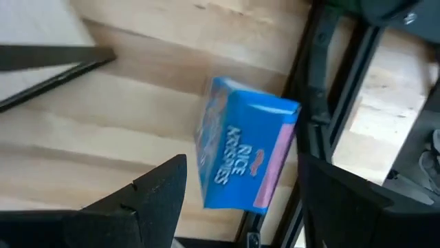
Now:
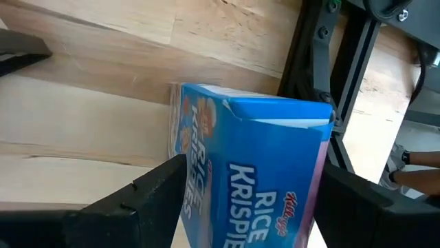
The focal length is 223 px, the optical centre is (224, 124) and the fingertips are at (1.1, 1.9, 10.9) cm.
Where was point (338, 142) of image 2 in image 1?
[323, 131]
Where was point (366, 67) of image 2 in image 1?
[369, 67]
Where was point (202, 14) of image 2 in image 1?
[222, 25]
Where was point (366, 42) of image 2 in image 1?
[369, 44]
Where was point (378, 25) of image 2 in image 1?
[382, 28]
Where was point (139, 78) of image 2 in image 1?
[180, 74]
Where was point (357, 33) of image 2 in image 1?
[361, 36]
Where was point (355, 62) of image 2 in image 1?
[356, 63]
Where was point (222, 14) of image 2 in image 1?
[238, 24]
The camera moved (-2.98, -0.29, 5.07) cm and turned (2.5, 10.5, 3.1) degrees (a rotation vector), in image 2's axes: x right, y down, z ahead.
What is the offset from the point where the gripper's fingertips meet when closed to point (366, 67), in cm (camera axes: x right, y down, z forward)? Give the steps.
Match in image 1: (369, 67)
Lens distortion: small
Corrected for the turn = (369, 67) rotated by (-2.5, -10.5, -3.1) degrees = (313, 76)
Parallax in x = 313 − 366 = -53 px
Pixels from centre = 313 − 224 = 89 px
Depth = (focal length × move right − pixels from centre × move ahead) / parallax = (223 × (-2.98) − 89 × 5.07) / (-53) = (-664.54 − 451.23) / (-53) = -1115.77 / (-53) = 21.1 cm
Right of the camera ≈ 13.6 cm
Down from the camera ≈ -5.5 cm
From the fingertips = (right, down, depth) − fingertips = (13.6, -5.5, 21.1) − (1.1, 1.9, 10.9) = (12.5, -7.4, 10.2) cm
Between the fingers? no
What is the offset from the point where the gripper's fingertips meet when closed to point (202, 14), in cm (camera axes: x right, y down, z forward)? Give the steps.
Match in image 1: (222, 25)
Lens distortion: small
Corrected for the turn = (222, 25) rotated by (-2.5, -10.5, -3.1) degrees = (176, 36)
Parallax in x = 176 − 202 = -26 px
Pixels from centre = 176 − 224 = -48 px
Depth = (focal length × move right − pixels from centre × move ahead) / parallax = (223 × (-2.98) − (-48) × 5.07) / (-26) = (-664.54 − (-243.36)) / (-26) = -421.18 / (-26) = 16.2 cm
Right of the camera = (x − centre x) × depth / focal length = (202 − 224) × 16.2 / 223 = -1.6 cm
Down from the camera = (y − centre y) × depth / focal length = (14 − 124) × 16.2 / 223 = -8.0 cm
From the fingertips = (right, down, depth) − fingertips = (-1.6, -8.0, 16.2) − (1.1, 1.9, 10.9) = (-2.7, -9.9, 5.3) cm
Between the fingers? no
